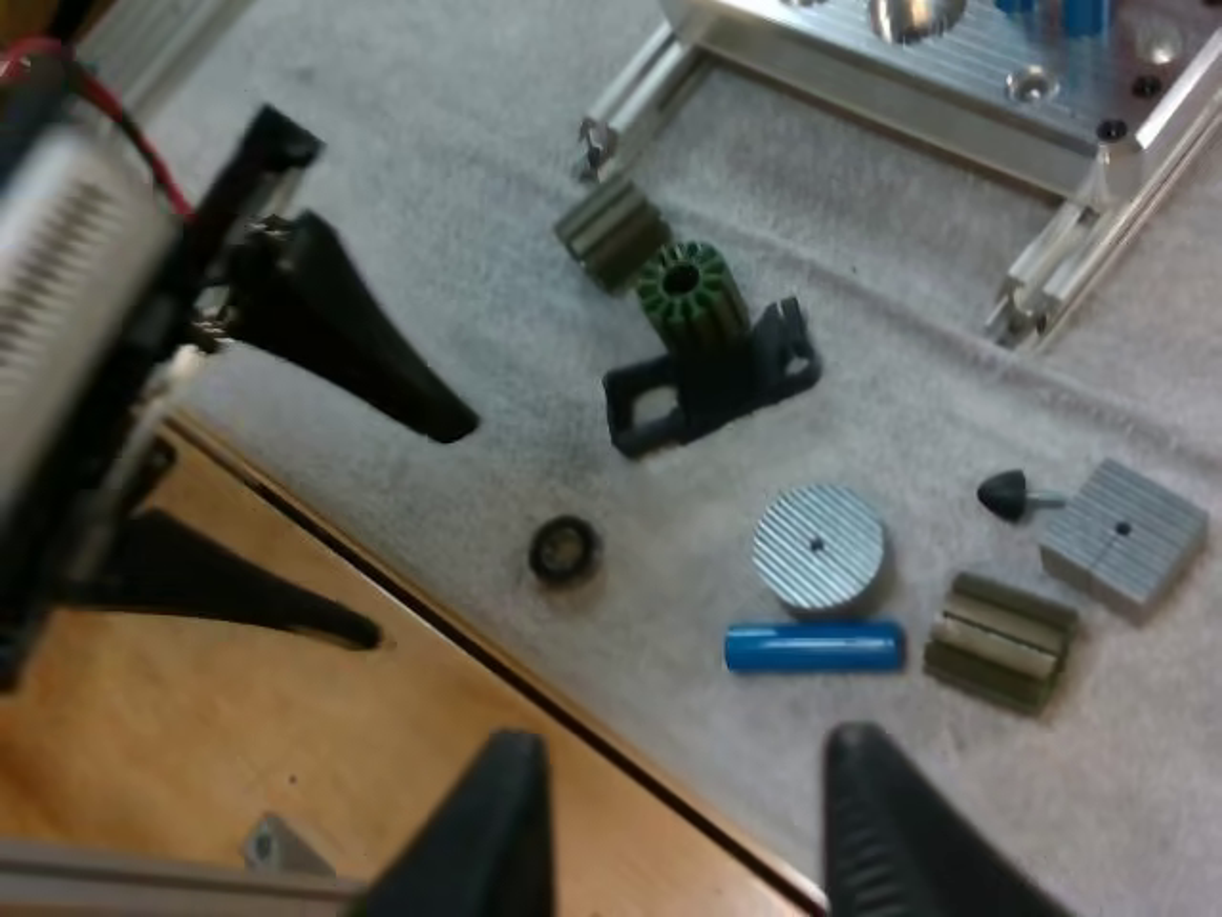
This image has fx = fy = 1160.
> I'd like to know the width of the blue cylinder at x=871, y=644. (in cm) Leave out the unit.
1.7
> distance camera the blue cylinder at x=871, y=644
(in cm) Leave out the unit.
42.0
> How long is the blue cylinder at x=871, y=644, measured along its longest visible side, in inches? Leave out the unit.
2.6
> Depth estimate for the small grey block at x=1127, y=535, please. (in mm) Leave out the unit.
395
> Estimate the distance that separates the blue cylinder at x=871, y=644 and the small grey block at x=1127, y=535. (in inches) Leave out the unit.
3.7
